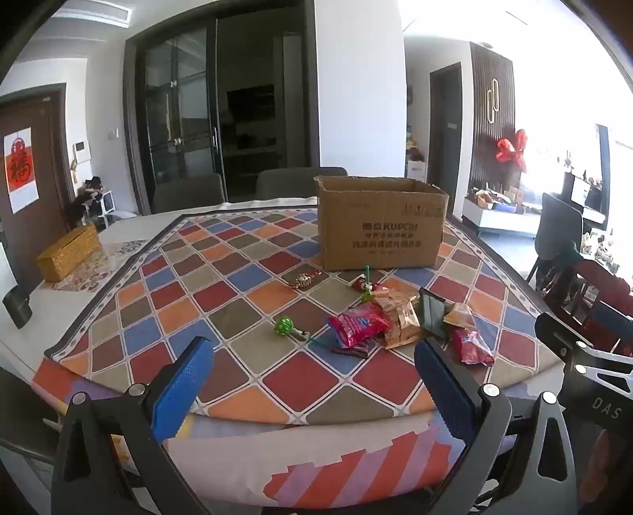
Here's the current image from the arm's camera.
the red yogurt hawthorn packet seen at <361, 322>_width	44 mm
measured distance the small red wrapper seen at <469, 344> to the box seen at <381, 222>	242 mm
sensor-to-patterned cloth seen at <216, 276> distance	458 mm
